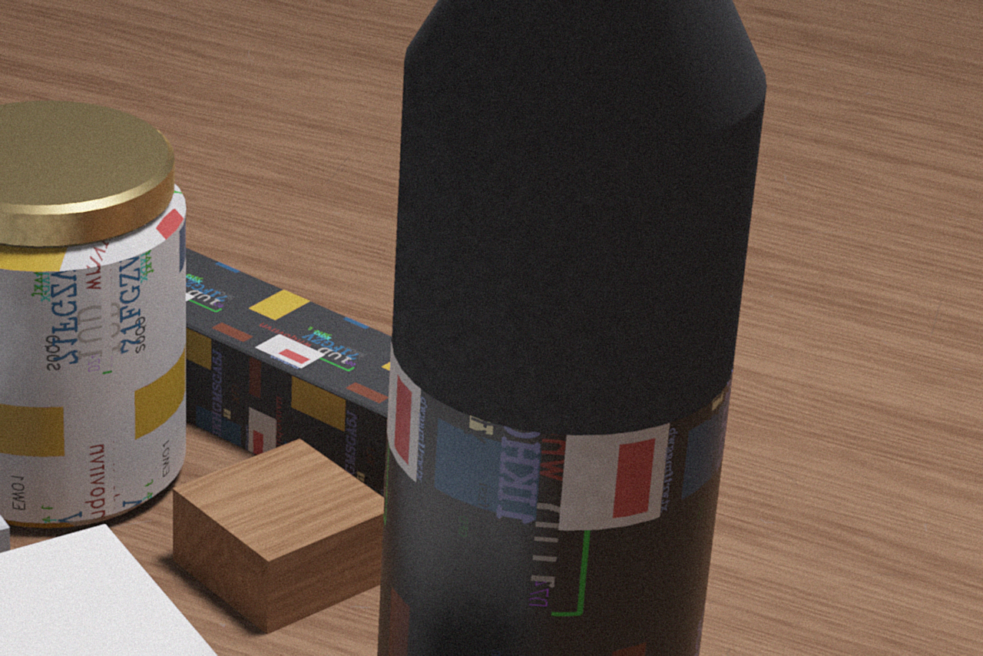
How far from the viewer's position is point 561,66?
23.08 inches

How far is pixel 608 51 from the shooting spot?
23.06 inches

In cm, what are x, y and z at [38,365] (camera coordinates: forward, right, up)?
(81.3, -14.3, -1.2)

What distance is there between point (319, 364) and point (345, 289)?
13.5 cm

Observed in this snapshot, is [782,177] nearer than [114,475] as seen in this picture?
No

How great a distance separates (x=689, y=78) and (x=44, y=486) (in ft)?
1.074

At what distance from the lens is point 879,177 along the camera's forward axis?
1124 millimetres

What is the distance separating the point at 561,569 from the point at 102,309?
0.749ft

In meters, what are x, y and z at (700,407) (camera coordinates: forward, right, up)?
(0.638, 0.052, -0.020)

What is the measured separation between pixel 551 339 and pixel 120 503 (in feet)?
0.920

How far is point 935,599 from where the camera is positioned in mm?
844

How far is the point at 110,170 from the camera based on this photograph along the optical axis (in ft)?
2.677

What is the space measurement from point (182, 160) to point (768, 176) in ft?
0.830

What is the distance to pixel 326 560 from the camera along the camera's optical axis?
811 millimetres

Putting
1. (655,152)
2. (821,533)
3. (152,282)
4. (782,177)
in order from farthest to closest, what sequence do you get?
1. (782,177)
2. (821,533)
3. (152,282)
4. (655,152)

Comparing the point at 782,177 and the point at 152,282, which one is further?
the point at 782,177

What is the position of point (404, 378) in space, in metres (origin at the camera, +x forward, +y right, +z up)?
(0.646, -0.022, -0.013)

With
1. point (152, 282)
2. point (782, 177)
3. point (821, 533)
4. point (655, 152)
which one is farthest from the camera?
point (782, 177)

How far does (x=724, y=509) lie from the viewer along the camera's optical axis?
0.884 m

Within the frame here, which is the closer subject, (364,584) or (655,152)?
(655,152)

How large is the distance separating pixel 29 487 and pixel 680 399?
286 millimetres

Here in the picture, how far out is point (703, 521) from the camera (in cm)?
66.2

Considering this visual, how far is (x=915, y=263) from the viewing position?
1.054 meters
